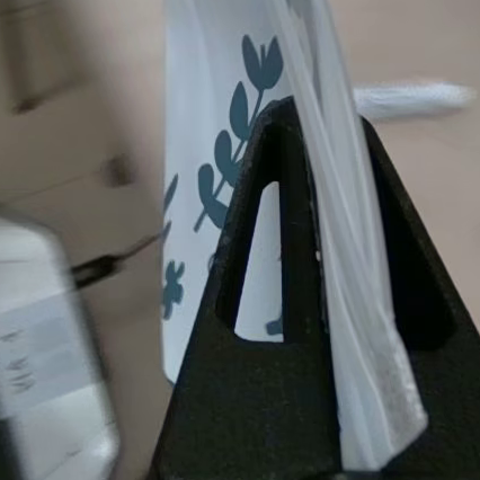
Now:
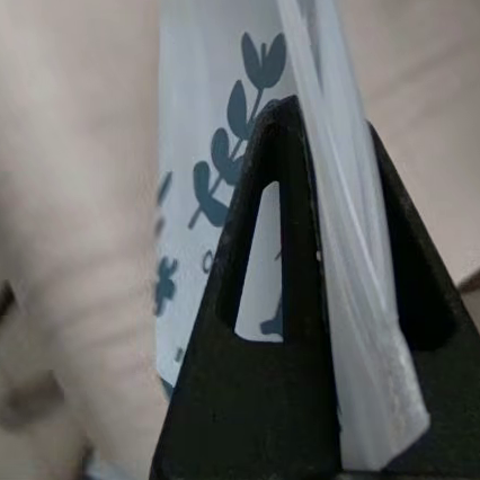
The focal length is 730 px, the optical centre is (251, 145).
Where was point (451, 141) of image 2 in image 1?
out of view
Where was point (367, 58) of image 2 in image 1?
out of view
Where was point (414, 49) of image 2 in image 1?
out of view
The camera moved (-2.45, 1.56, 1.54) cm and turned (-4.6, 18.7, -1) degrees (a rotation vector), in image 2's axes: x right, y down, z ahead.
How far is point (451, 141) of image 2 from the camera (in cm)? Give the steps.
Match in image 1: out of view, so can't triangulate
Estimated depth: about 34.4 cm
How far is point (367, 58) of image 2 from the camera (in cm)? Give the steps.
Match in image 1: out of view, so can't triangulate
Estimated depth: about 33.9 cm
